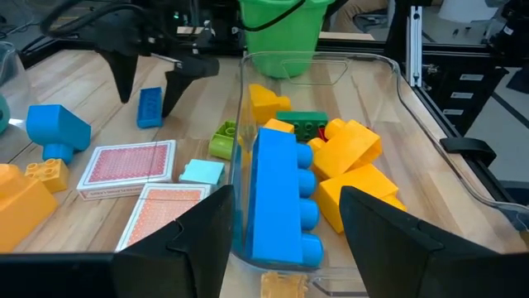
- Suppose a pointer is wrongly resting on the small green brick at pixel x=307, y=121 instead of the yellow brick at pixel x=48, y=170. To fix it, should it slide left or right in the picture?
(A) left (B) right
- (A) left
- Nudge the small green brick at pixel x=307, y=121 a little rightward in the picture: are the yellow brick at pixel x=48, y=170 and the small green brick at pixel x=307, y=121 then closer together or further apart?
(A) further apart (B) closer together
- (A) further apart
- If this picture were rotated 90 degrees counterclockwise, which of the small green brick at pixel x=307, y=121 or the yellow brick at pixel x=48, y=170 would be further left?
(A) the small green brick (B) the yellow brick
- (A) the small green brick
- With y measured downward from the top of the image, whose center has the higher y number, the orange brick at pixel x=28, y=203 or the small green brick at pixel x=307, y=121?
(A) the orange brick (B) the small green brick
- (A) the orange brick
